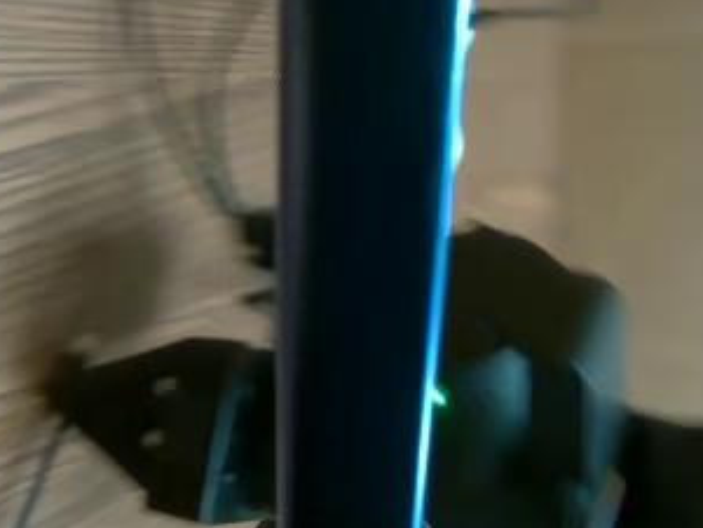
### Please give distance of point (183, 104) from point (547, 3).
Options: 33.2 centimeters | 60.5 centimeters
60.5 centimeters

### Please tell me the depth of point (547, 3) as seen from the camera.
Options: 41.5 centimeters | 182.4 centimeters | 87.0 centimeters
87.0 centimeters

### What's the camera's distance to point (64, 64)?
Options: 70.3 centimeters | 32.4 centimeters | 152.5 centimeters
32.4 centimeters

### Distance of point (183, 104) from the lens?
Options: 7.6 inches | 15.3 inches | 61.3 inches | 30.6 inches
15.3 inches

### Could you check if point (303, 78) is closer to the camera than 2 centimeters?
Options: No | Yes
No

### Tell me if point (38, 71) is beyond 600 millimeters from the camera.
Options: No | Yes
No

